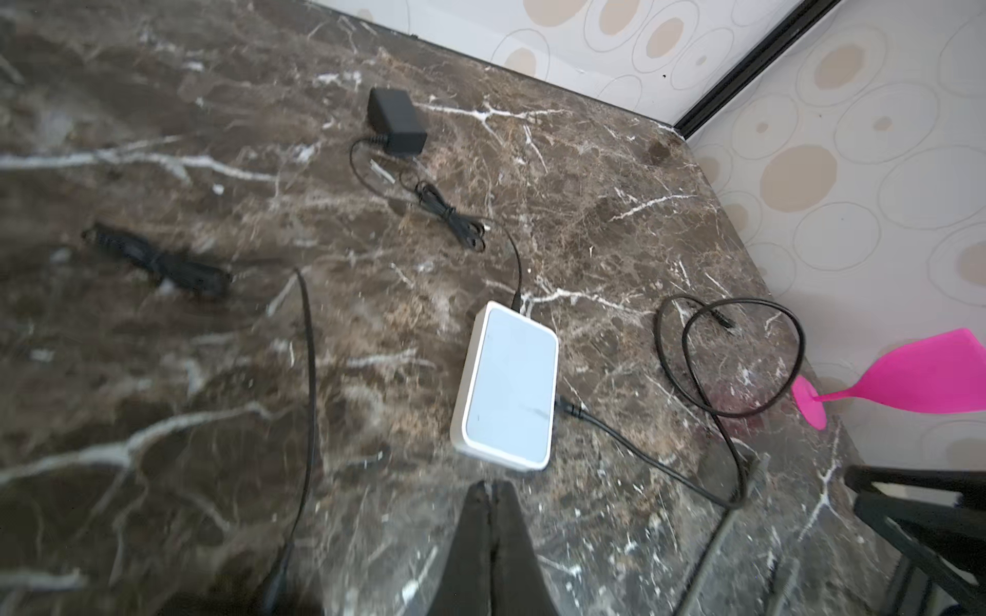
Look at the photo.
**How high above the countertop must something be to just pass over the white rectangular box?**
0.022 m

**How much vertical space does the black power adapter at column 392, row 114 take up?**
0.026 m

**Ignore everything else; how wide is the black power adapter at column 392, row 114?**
0.039 m

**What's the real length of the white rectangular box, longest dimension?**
0.106 m

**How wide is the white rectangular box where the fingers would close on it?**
0.073 m

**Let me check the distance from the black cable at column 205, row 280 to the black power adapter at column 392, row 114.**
0.190 m

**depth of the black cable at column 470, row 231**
0.313 m

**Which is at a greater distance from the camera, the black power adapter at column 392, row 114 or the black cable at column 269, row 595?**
The black power adapter

